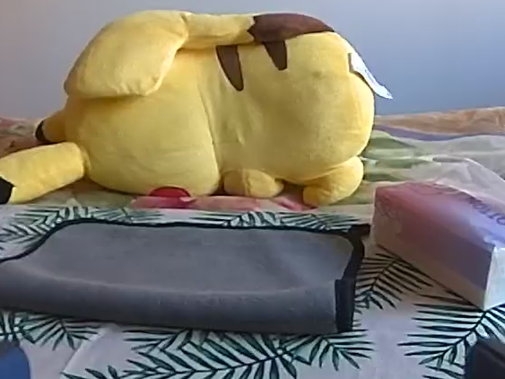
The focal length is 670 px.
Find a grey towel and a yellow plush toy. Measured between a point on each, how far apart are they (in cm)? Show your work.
Grey towel: at (303, 287), depth ≈ 47.8 cm
Yellow plush toy: at (248, 104), depth ≈ 77.7 cm
Offset in the image plane ≈ 17.6 cm
Depth offset = 77.7 - 47.8 = 29.9 cm
Straight-line distance = sqrt(offset in the image plane^2 + depth offset^2) = sqrt(17.6^2 + 29.9^2) = 34.7 cm
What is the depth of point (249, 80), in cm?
78.1
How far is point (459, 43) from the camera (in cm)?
169.6
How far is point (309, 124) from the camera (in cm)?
76.1
